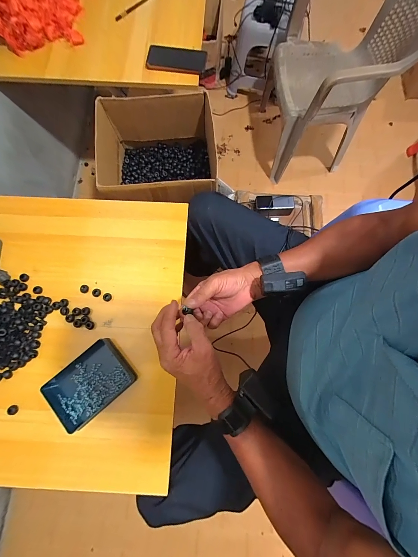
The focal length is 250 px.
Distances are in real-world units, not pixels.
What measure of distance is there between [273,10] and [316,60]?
270mm

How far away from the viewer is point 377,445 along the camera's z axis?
0.678 ft

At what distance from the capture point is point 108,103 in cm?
66.7

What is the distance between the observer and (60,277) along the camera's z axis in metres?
0.556

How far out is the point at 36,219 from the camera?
0.587m

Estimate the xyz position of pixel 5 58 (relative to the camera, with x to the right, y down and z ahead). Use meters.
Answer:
(-0.561, -0.608, 0.690)

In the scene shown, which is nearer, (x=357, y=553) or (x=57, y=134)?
(x=357, y=553)

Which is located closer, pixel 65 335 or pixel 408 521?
pixel 408 521

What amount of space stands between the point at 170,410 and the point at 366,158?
1420mm

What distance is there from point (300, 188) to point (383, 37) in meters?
0.544

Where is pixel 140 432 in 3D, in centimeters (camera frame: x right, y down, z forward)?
(-13.3, 30.0, 48.7)

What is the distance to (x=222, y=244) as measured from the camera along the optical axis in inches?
22.21

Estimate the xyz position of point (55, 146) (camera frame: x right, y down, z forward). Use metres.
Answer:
(-0.608, -0.522, 0.987)

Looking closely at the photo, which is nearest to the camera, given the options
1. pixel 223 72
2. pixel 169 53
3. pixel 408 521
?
pixel 408 521

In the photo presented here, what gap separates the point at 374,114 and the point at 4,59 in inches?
61.72

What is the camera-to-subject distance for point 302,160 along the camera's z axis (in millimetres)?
1213

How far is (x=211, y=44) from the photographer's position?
112.1 centimetres

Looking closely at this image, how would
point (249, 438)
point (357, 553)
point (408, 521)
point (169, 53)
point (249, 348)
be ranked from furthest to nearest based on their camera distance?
point (249, 348) → point (169, 53) → point (249, 438) → point (357, 553) → point (408, 521)

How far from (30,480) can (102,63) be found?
1053 mm

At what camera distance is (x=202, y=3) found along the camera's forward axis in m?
0.808

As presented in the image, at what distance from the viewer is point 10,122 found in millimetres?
815

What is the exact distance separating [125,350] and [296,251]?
39.5cm

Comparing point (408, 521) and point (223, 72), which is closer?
point (408, 521)
